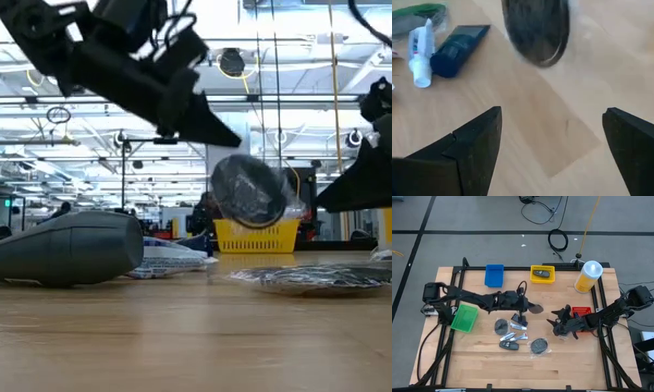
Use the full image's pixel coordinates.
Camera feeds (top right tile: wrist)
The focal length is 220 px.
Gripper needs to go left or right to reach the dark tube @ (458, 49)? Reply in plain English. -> With respect to the fingers, the dark tube @ (458, 49) is located on the left.
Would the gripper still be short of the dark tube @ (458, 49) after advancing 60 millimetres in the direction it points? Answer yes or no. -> Yes.
